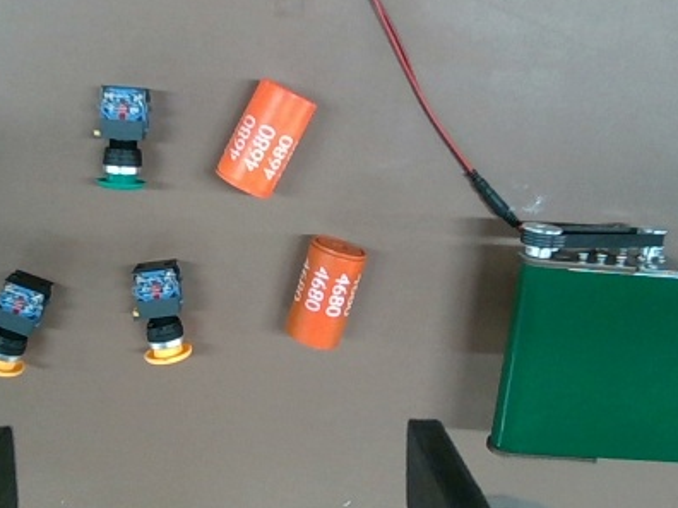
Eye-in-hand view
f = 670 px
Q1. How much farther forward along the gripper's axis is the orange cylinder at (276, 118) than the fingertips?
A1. About 326 millimeters, forward only.

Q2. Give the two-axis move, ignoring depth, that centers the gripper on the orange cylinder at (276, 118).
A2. I'd say 24 millimeters right and 83 millimeters up.

